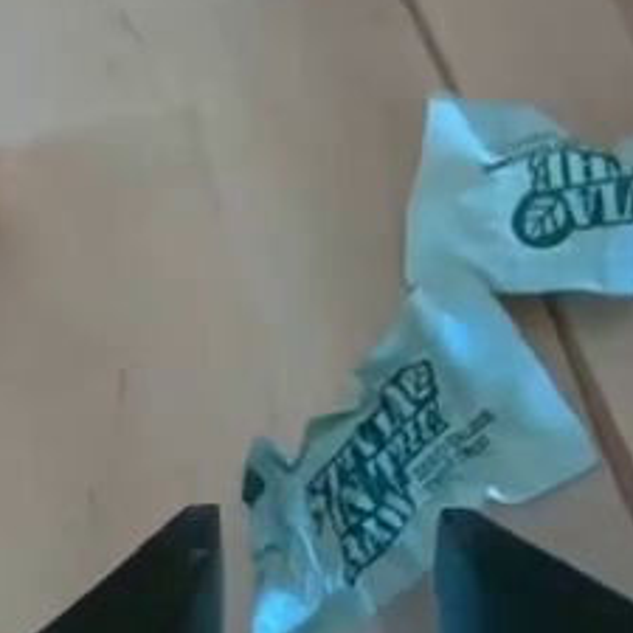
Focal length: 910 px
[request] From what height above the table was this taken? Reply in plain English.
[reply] The camera is at 4.7 inches.
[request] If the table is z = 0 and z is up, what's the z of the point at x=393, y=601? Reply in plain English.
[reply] It's 0.0 inches up.
